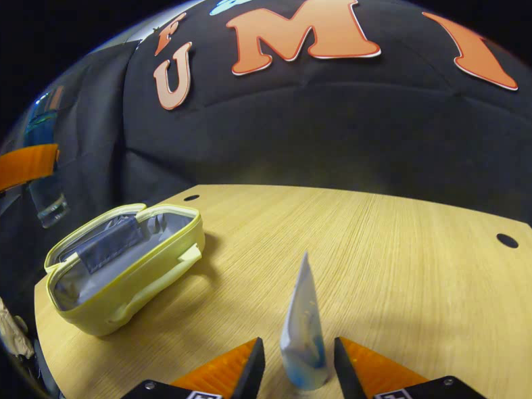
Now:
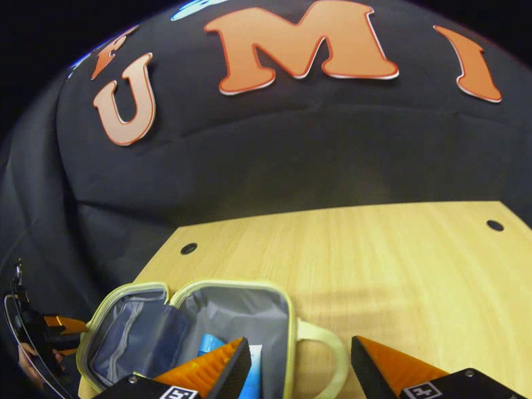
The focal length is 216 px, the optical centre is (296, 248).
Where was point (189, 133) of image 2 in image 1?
[211, 104]
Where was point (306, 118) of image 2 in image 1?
[297, 94]
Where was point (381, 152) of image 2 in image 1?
[369, 129]
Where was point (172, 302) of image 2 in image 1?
[136, 220]
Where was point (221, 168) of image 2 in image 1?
[230, 135]
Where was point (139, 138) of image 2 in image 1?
[178, 105]
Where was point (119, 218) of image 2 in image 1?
[153, 168]
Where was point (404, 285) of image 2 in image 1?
[329, 260]
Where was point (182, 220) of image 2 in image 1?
[202, 180]
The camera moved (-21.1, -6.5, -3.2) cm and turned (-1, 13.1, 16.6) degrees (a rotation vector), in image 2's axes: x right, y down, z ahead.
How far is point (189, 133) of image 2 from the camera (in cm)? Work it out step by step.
In image 1: (211, 104)
Lens distortion: too large to triangulate
Depth by eye ≈ 40.2 cm
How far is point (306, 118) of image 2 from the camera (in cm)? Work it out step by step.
In image 1: (297, 94)
Lens distortion: too large to triangulate
Depth by eye ≈ 37.1 cm
